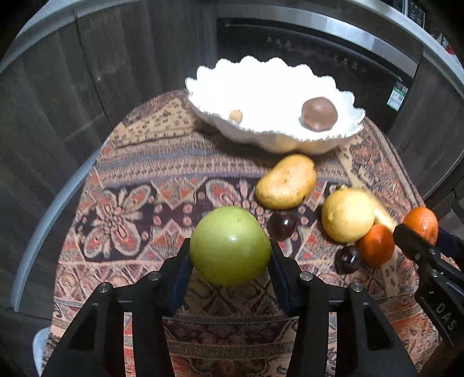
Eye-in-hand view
Determine the physical width of the green apple seen at (229, 244). A rough figure will do. -> 4 centimeters
Which would the camera see as farther away: the lemon seen at (348, 216) or the green apple seen at (229, 244)? -> the lemon
